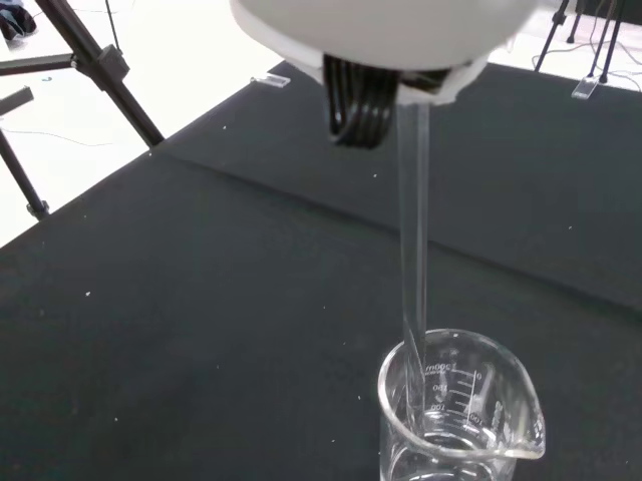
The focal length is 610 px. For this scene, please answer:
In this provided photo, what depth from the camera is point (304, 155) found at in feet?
1.99

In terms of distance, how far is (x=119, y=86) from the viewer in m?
0.63

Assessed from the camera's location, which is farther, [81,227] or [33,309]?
[81,227]

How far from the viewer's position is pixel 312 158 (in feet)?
1.98

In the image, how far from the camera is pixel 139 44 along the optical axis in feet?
8.75

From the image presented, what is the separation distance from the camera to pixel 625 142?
59.4 cm

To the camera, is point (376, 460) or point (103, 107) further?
point (103, 107)

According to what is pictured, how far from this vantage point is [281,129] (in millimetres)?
649

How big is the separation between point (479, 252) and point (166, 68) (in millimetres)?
2227

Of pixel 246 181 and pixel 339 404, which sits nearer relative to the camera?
pixel 339 404

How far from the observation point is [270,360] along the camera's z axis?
414 mm

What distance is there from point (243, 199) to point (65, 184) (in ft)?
5.17

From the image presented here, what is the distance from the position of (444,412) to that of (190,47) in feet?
8.32

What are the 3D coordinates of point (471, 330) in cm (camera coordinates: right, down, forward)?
(10.3, 6.2, 42.7)

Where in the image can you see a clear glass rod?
(414,242)

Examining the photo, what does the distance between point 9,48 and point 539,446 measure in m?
2.95

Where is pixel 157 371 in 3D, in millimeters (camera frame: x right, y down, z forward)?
(-111, 87, 412)

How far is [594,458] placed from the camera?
0.35m
